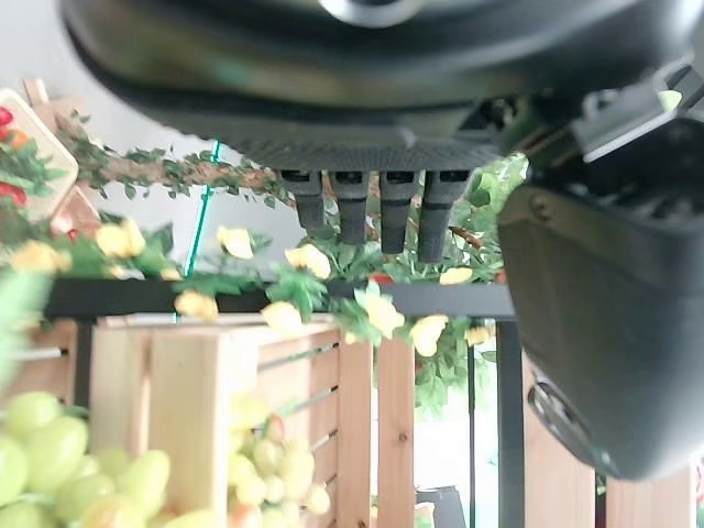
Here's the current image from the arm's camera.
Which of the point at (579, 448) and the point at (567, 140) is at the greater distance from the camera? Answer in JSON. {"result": "point at (579, 448)"}
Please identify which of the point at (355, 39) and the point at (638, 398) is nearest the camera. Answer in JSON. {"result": "point at (355, 39)"}
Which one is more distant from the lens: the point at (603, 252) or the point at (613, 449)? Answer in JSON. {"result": "point at (613, 449)"}
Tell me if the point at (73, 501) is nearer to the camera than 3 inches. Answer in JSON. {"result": false}
